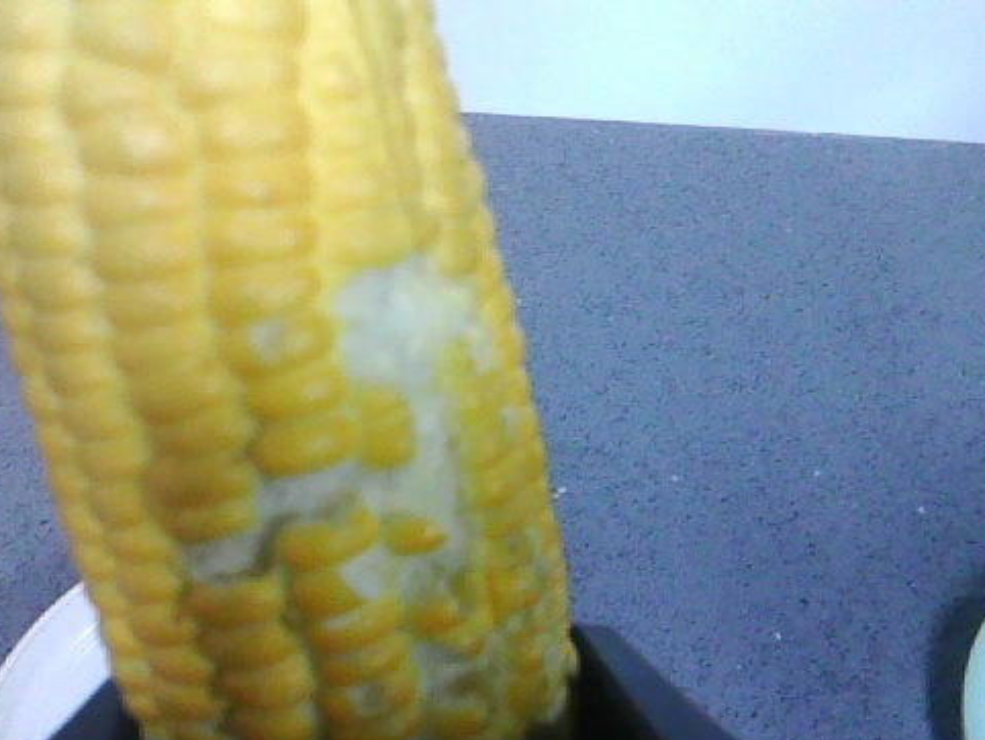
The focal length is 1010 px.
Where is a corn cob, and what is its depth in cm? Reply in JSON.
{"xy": [238, 234], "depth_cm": 7.4}
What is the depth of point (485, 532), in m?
0.087
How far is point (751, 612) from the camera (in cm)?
43.8
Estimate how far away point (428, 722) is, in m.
0.088
